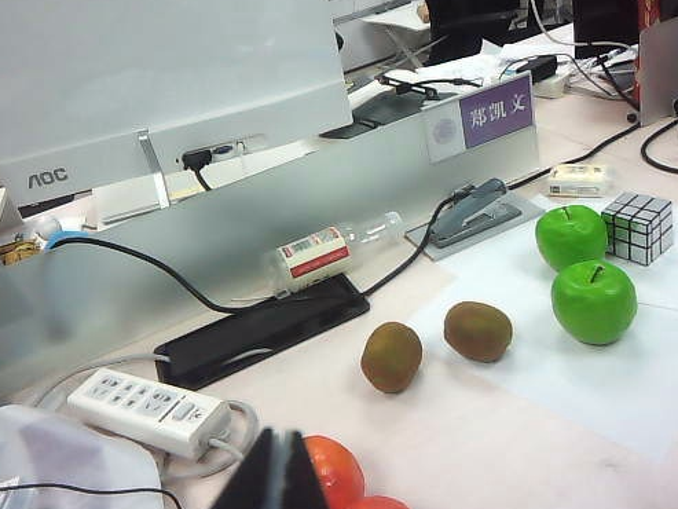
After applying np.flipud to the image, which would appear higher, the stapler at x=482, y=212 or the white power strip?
The white power strip
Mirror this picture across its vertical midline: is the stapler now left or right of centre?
Left
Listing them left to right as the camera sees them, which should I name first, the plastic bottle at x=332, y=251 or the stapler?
The plastic bottle
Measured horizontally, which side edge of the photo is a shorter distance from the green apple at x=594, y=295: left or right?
Right
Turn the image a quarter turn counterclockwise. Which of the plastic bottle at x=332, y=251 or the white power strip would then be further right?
The white power strip
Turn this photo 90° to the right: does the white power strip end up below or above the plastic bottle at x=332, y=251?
Above
